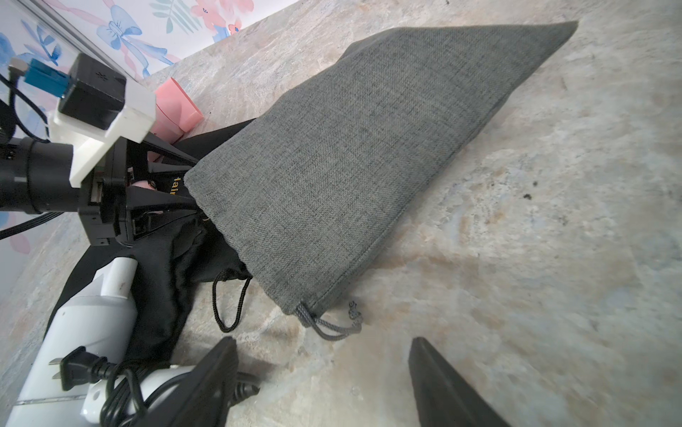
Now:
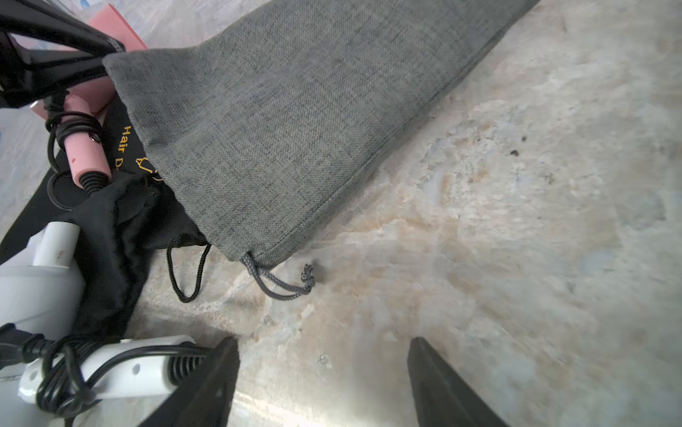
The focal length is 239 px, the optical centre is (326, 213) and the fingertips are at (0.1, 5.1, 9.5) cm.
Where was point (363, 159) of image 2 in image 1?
[395, 213]
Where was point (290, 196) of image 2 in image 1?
[334, 249]
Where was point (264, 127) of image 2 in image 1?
[309, 193]
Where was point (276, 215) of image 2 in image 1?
[324, 267]
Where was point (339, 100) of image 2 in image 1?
[370, 166]
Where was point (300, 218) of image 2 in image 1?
[344, 267]
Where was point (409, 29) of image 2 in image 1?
[422, 104]
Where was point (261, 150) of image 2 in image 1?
[309, 213]
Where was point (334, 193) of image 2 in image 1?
[372, 244]
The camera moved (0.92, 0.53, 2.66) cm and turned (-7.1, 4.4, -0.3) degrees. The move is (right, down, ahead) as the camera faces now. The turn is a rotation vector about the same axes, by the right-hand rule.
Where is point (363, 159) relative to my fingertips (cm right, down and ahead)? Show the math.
Match in image 1: (395, 213)
Lens distortion: small, but non-square pixels can throw off triangulation
Estimated depth ≈ 15.0 cm
Right of the camera ≈ 2.4 cm
Down from the camera ≈ -3.1 cm
Offset = (right, down, depth) - fingertips = (2.4, -3.1, 15.0) - (0.1, 5.1, 9.5) = (2.3, -8.2, 5.5) cm
Between the fingers? no
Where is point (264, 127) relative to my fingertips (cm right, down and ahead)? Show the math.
Match in image 1: (309, 193)
Lens distortion: small, but non-square pixels can throw off triangulation
Estimated depth ≈ 15.5 cm
Right of the camera ≈ -4.0 cm
Down from the camera ≈ -5.2 cm
Offset = (right, down, depth) - fingertips = (-4.0, -5.2, 15.5) - (0.1, 5.1, 9.5) = (-4.1, -10.3, 6.0) cm
Between the fingers? no
